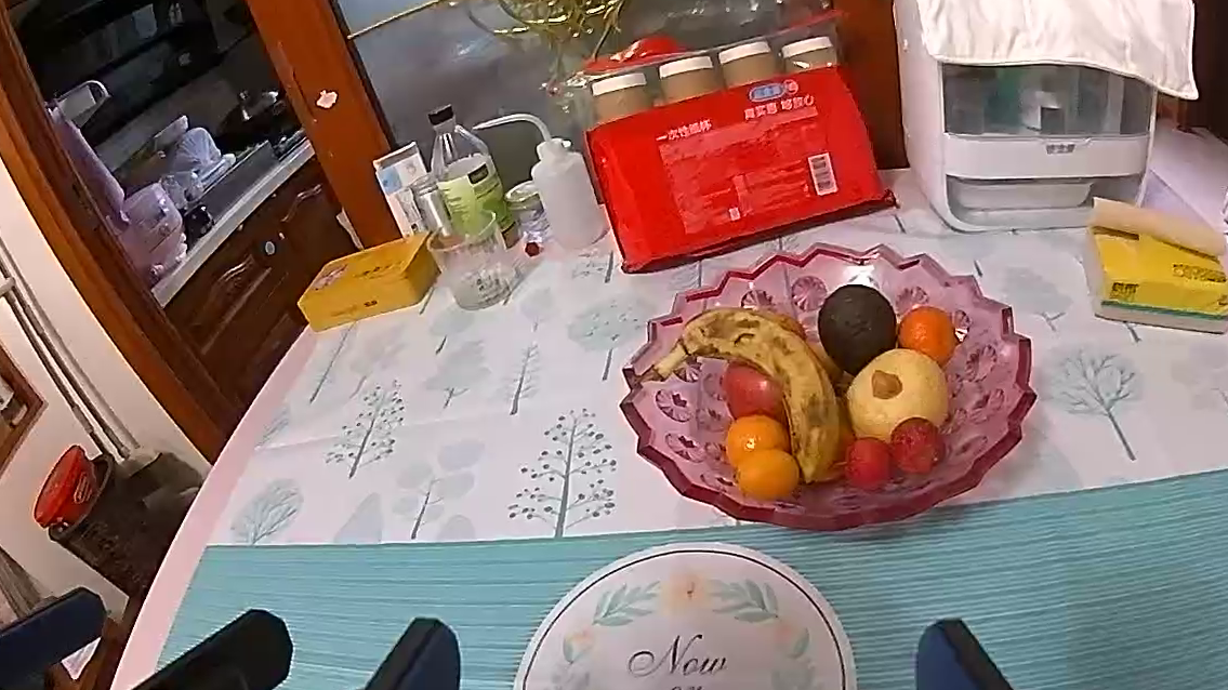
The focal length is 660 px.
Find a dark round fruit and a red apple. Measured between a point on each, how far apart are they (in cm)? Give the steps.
Dark round fruit: pixel (856, 322), depth ≈ 43.4 cm
Red apple: pixel (748, 390), depth ≈ 44.3 cm
Gap in the image plane ≈ 8.7 cm
Depth gap = 44.3 - 43.4 = 0.9 cm
Distance = sqrt(gap in the image plane^2 + depth gap^2) = sqrt(8.7^2 + 0.9^2) = 8.7 cm
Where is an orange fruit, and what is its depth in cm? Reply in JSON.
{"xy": [928, 328], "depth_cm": 43.5}
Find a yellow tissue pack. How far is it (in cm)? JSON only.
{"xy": [1145, 278], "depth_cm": 45.0}
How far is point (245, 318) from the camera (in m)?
1.421
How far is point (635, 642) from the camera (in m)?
0.395
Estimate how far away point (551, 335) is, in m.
0.633
